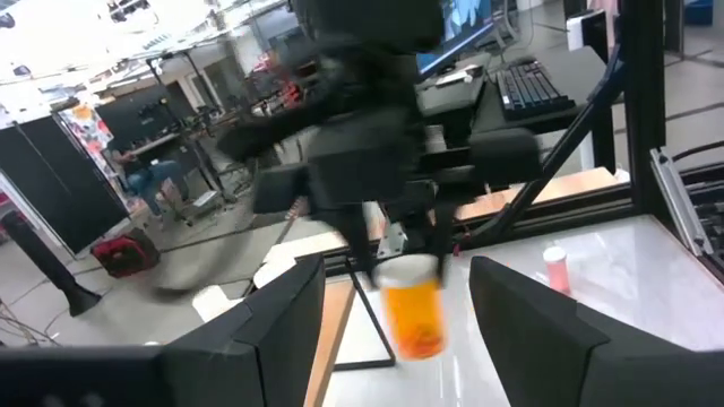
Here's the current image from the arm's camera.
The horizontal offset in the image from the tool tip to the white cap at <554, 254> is 23.4 cm right.
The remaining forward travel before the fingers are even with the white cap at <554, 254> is 32.7 cm.
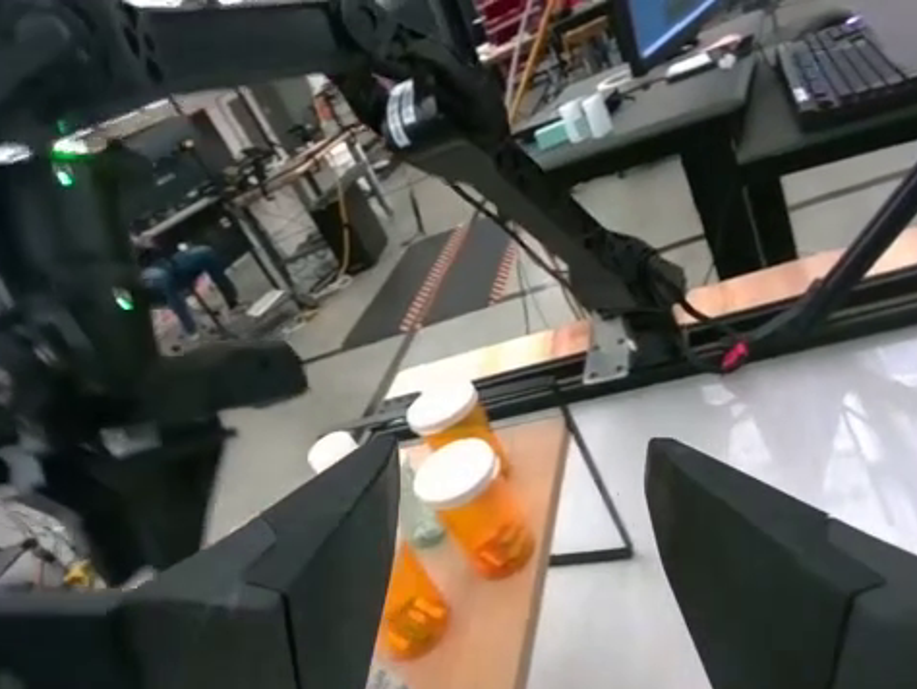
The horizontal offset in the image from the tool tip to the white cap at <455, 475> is 1.7 cm left.
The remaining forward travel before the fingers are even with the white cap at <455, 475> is 18.6 cm.
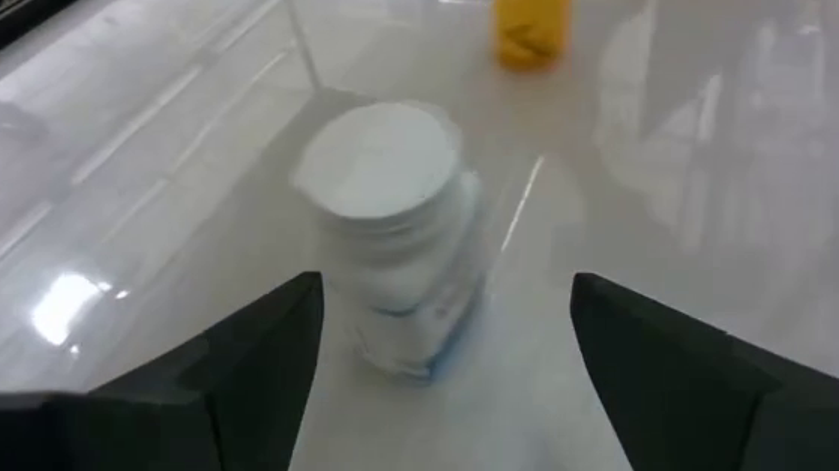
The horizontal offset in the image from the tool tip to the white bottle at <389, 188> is 1.4 cm left.
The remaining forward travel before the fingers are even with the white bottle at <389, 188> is 1.5 cm.
